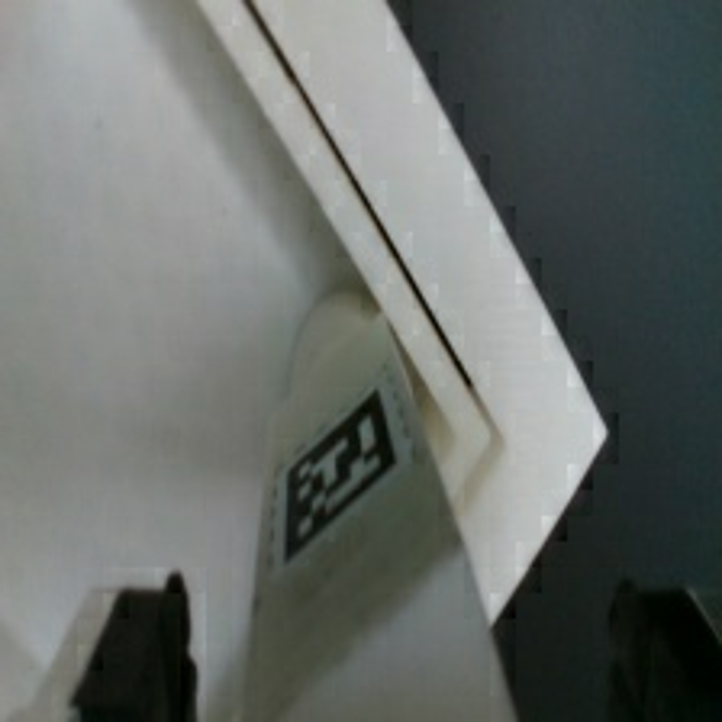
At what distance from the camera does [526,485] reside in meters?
0.13

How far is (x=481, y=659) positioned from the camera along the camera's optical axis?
0.208 ft

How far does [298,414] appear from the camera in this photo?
11.3cm

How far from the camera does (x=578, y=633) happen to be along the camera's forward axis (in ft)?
0.58

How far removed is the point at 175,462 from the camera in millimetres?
150

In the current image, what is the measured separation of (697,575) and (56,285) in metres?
0.21

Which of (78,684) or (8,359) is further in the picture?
(8,359)

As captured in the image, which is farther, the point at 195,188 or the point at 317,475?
the point at 195,188

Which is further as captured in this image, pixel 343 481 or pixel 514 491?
pixel 514 491

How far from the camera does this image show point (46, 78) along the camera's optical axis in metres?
0.13

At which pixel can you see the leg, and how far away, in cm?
(362,485), 8.2 cm

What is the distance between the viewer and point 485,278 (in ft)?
0.40

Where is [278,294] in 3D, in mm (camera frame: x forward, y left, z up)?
(145, 25, 10)

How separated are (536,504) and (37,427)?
13.8cm

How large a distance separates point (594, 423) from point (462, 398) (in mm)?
35

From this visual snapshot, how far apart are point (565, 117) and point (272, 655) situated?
121 mm

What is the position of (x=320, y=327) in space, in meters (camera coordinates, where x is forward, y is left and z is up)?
(0.137, 0.012, 0.004)

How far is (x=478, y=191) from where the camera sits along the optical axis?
11.9 centimetres
